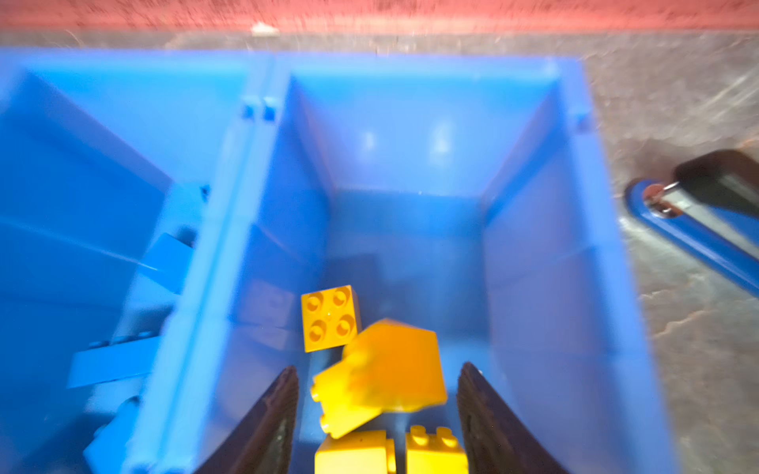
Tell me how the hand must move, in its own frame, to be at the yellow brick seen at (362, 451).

The hand-frame displacement from the fingertips to the yellow brick seen at (362, 451) is 8mm left, 76mm down and 17mm forward.

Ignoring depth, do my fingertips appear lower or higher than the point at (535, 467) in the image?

In the image, the fingertips appear higher than the point at (535, 467).

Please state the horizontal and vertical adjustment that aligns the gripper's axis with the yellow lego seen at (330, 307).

The in-plane displacement from the gripper axis to the yellow lego seen at (330, 307) amounts to 28mm left and 23mm down.

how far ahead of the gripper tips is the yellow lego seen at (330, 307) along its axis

To be level with the yellow lego seen at (330, 307), the gripper must still advance 64mm.

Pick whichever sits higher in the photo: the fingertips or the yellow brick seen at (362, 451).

The fingertips are higher in the photo.

